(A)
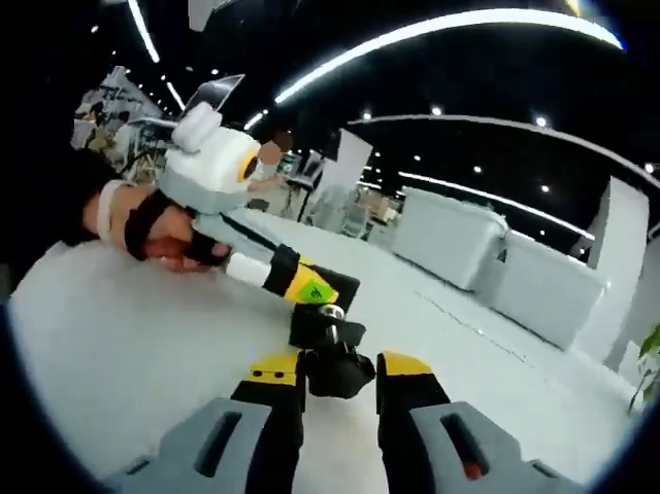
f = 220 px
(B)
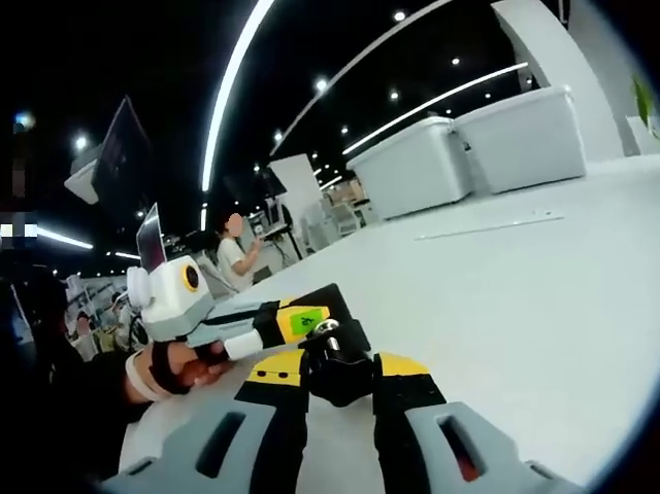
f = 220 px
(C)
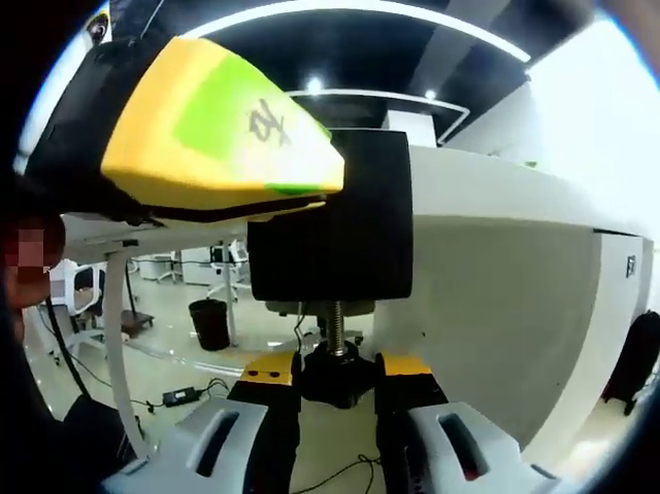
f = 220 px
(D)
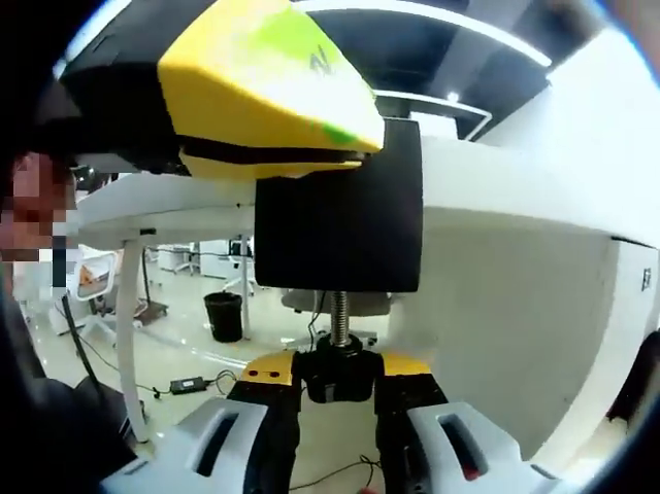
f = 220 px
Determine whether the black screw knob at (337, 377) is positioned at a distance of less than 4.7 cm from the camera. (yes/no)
No
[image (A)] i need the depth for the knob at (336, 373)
About 9 cm
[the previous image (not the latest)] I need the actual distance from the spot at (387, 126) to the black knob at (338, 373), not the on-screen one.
About 356 cm
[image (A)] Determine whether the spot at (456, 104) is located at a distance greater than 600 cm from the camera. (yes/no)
No
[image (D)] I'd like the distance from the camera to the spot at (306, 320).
About 169 cm
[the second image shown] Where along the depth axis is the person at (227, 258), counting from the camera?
About 148 cm
